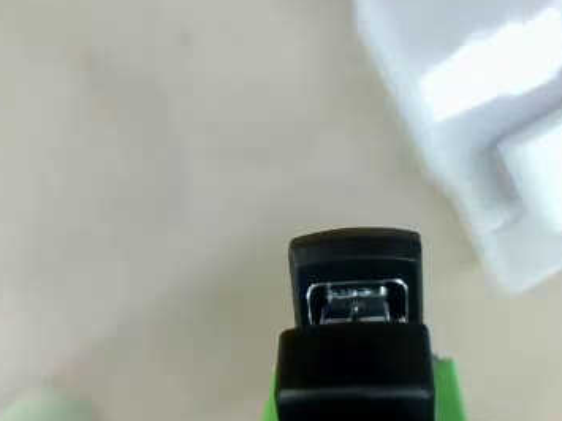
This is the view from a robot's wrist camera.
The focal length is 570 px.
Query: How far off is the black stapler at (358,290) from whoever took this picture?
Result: About 13.5 centimeters from the camera.
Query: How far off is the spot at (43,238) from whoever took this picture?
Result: About 36.2 centimeters from the camera.
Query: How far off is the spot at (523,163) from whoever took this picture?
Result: About 26.7 centimeters from the camera.
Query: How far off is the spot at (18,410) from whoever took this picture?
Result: About 33.9 centimeters from the camera.
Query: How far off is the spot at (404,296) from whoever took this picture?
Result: About 13.5 centimeters from the camera.
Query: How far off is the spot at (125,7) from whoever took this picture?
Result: About 33.6 centimeters from the camera.
